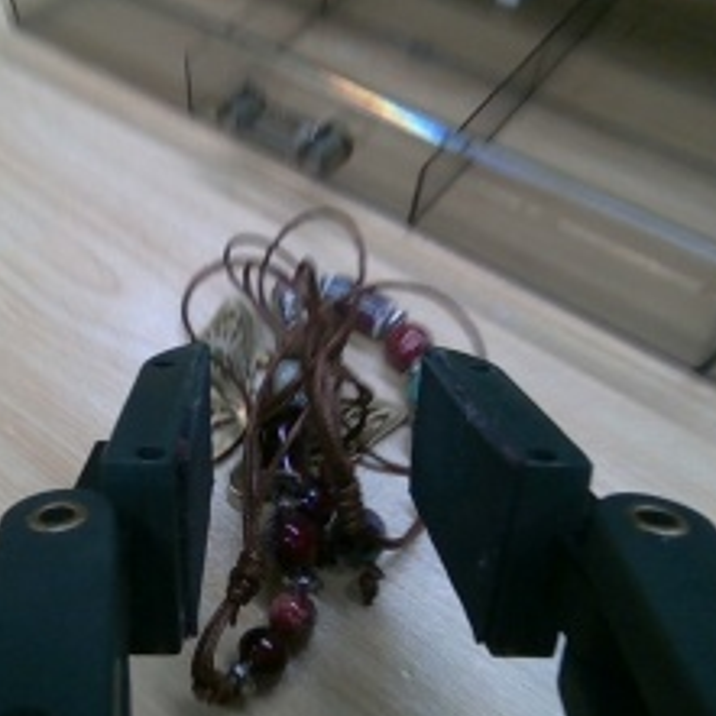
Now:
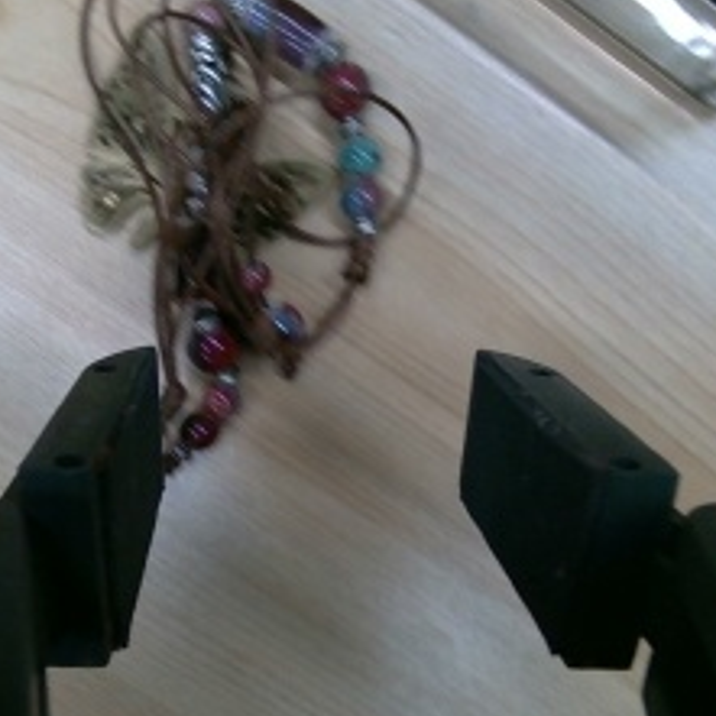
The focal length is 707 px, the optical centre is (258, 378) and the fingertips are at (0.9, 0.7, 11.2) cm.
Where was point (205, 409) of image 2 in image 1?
[275, 619]
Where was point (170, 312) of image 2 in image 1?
[252, 485]
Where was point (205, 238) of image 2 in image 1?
[294, 418]
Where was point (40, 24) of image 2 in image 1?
[148, 297]
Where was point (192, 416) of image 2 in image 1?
[258, 629]
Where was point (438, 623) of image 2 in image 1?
out of view
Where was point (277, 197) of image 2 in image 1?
[358, 417]
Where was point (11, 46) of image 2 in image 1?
[121, 309]
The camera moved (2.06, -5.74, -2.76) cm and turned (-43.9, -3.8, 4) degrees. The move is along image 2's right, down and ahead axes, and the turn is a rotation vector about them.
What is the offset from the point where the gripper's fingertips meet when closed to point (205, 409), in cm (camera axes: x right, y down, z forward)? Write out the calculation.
Match in image 1: (275, 619)
Lens distortion: small
With the camera's turn undone = (275, 619) rotated by (43.9, 3.8, -4) degrees = (323, 43)
Shift in y = 43 - 409 = -366 px
Pixels from centre = 43 - 378 = -335 px
Depth = (focal length * move down - pixels from centre * move ahead) / shift = (707 * (-5.74) - (-335) * (-2.76)) / (-366) = (-4058.18 - 924.6) / (-366) = -4982.78 / (-366) = 13.6 cm
Right of the camera = (x - centre x) * depth / focal length = (205 - 258) * 13.6 / 707 = -1.0 cm
Down from the camera = (y - centre y) * depth / focal length = (409 - 378) * 13.6 / 707 = 0.6 cm
Offset = (right, down, depth) - fingertips = (-1.0, 0.6, 13.6) - (0.9, 0.7, 11.2) = (-1.9, -0.1, 2.4) cm
Would closing now pinch that exact spot? no
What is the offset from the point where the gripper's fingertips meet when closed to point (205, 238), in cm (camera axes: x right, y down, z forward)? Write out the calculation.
Match in image 1: (294, 418)
Lens distortion: small
With the camera's turn undone = (294, 418) rotated by (43.9, 3.8, -4) degrees = (343, -237)
Shift in y = -237 - 238 = -475 px
Pixels from centre = -237 - 378 = -615 px
Depth = (focal length * move down - pixels from centre * move ahead) / shift = (707 * (-5.74) - (-615) * (-2.76)) / (-475) = (-4058.18 - 1697.4) / (-475) = -5755.58 / (-475) = 12.1 cm
Right of the camera = (x - centre x) * depth / focal length = (205 - 258) * 12.1 / 707 = -0.9 cm
Down from the camera = (y - centre y) * depth / focal length = (238 - 378) * 12.1 / 707 = -2.4 cm
Offset = (right, down, depth) - fingertips = (-0.9, -2.4, 12.1) - (0.9, 0.7, 11.2) = (-1.8, -3.1, 0.9) cm
Would closing now pinch that exact spot? no
